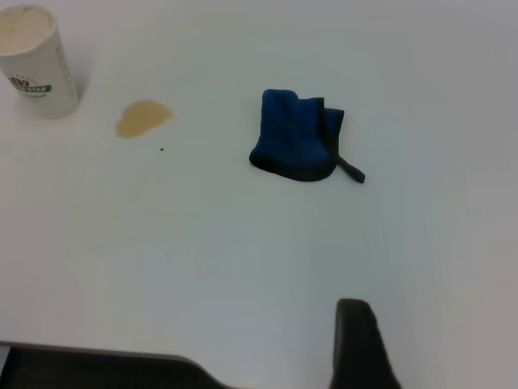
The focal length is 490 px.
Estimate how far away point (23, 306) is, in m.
0.500
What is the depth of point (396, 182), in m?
0.559
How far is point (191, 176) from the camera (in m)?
0.575
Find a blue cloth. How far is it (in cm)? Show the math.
Location: (297, 145)
Edges: (304, 181), (321, 98)
Span in the image = sqrt((321 - 304)^2 + (181 - 98)^2) = 85 px
Actual span: about 10.6 cm
Distance from the camera = focal length * actual span / span in the image = 490 * 10.6 / 85 = 61.1 cm
